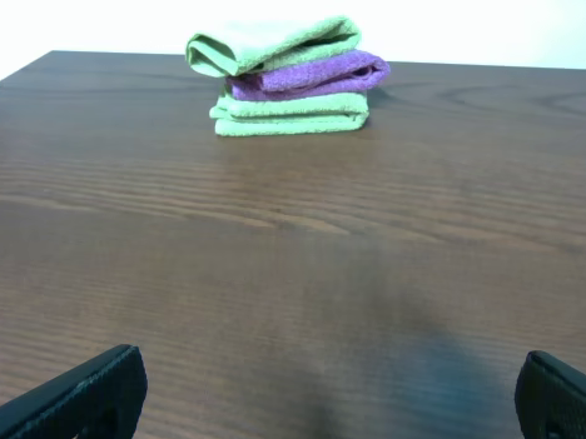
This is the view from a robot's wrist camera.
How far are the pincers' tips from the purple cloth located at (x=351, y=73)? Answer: 0.375 m.
